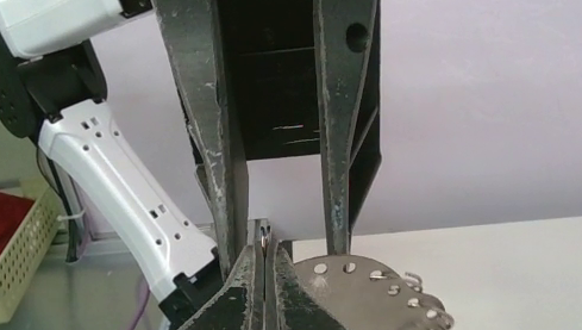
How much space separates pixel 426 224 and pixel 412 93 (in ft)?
0.727

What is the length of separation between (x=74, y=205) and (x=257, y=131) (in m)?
0.645

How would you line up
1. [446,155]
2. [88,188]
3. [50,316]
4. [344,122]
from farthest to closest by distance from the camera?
[446,155] > [50,316] > [88,188] > [344,122]

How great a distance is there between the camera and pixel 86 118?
47.4cm

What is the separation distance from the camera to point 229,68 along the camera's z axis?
19.0 centimetres

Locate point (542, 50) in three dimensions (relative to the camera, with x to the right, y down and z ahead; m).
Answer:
(0.334, -0.151, 0.706)

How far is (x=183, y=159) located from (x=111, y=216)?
30.6 cm

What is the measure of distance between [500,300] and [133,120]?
0.543 m

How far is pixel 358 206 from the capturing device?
0.196 m

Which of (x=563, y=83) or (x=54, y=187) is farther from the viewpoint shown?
(x=54, y=187)

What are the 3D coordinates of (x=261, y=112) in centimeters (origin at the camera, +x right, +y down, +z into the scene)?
(-1.3, -2.1, 21.5)

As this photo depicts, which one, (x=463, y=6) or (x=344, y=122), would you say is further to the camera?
(x=463, y=6)

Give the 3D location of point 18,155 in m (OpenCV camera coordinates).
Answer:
(-0.454, -0.016, 0.833)

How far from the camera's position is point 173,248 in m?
0.460

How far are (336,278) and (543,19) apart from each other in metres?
0.656

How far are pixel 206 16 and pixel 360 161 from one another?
0.282ft

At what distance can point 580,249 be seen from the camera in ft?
2.227

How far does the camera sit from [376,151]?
22.3cm

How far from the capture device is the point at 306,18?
0.636ft

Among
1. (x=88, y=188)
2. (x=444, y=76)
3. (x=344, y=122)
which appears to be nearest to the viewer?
(x=344, y=122)

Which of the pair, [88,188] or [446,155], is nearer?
[88,188]

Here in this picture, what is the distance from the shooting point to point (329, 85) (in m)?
0.170

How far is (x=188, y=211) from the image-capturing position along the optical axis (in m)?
0.810
